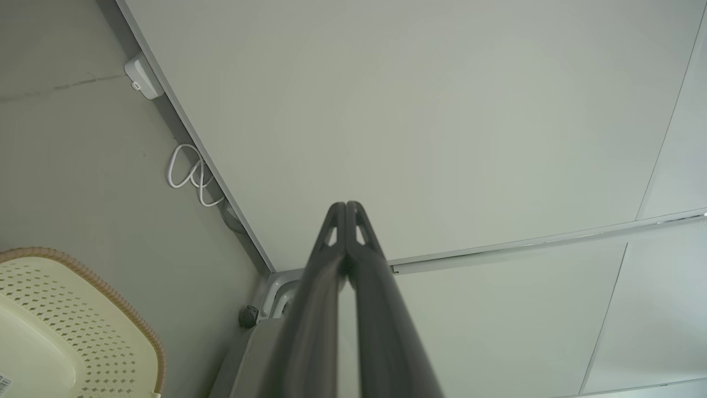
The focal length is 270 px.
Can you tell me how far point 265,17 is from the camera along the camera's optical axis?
1.839 feet

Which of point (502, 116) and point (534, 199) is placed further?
point (534, 199)

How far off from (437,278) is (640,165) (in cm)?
66.0

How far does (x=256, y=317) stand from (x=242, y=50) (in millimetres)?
765

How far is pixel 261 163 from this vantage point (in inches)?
29.20

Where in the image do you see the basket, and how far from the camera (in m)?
(67, 309), 0.355 m

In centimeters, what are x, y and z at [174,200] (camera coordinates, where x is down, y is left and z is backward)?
(2.7, 46.1, -68.7)

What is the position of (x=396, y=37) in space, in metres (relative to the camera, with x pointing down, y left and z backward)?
(-0.326, -0.091, -0.573)

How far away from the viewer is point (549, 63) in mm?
584

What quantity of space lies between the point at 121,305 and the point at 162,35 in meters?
0.562

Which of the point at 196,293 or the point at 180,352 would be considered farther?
the point at 196,293

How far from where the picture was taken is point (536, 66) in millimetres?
589

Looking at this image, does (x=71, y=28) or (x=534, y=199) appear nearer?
(x=71, y=28)

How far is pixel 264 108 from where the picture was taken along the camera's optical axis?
66.2cm

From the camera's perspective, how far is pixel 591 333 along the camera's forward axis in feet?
3.496

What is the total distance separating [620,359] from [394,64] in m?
1.626

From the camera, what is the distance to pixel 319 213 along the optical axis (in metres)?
0.824

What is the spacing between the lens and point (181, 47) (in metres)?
0.594
